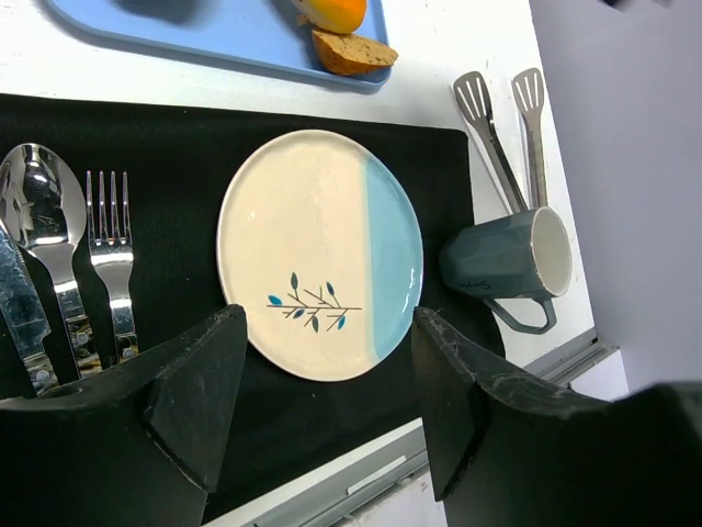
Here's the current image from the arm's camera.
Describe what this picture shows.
A black gripper reaches over a table laid with a cream and blue plate on a black mat, with cutlery to the left, a mug and two slotted utensils to the right, and a blue tray holding food at the top.
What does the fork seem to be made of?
Shiny metal
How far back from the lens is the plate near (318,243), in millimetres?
361 millimetres
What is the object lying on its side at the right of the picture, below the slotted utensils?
It is a dark teal mug with a handle.
